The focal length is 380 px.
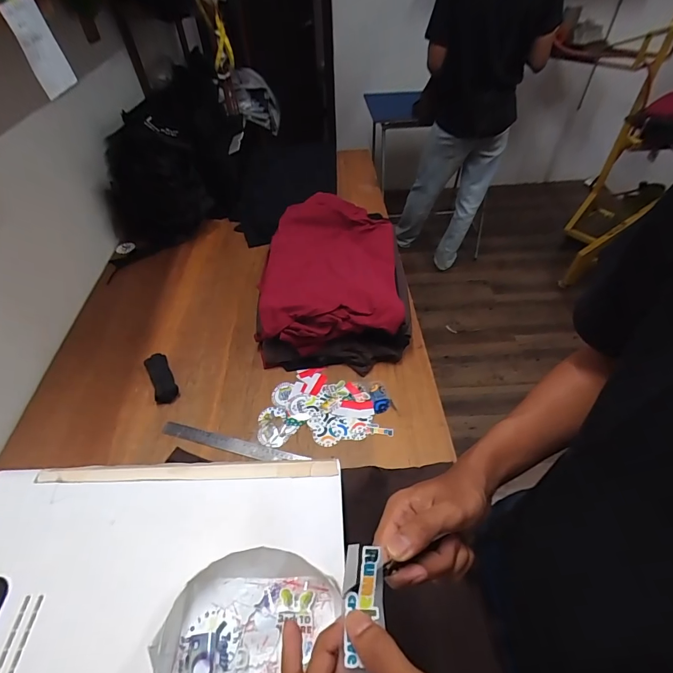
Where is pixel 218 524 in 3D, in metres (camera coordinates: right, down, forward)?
(-0.154, 0.246, 0.502)

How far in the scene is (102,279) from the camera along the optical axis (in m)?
1.081

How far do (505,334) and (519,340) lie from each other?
7.0 cm

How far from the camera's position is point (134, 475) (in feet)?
1.796

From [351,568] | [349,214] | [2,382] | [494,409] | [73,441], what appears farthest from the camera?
[494,409]

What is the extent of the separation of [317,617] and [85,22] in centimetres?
152.3

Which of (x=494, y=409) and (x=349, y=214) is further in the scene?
(x=494, y=409)

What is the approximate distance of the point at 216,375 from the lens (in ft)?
2.844

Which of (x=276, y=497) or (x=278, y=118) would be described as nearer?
(x=276, y=497)

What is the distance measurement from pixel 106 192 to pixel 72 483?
0.978 metres

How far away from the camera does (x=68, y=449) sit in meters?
0.776

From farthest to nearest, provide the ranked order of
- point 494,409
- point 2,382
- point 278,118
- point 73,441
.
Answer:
1. point 278,118
2. point 494,409
3. point 2,382
4. point 73,441

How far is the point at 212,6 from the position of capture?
1195mm

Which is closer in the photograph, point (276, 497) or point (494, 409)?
point (276, 497)

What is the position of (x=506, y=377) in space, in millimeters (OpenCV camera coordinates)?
(802, 192, 1803)

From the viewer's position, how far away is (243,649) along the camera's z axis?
16.27 inches

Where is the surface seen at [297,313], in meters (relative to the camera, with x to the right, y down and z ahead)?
(-0.083, -0.050, 0.824)

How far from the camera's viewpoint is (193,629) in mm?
424

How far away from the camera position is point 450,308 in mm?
2130

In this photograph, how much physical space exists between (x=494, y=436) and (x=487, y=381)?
1518 mm

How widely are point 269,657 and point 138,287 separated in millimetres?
931

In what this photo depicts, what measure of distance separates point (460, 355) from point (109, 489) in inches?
65.08

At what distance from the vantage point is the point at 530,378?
179.0cm
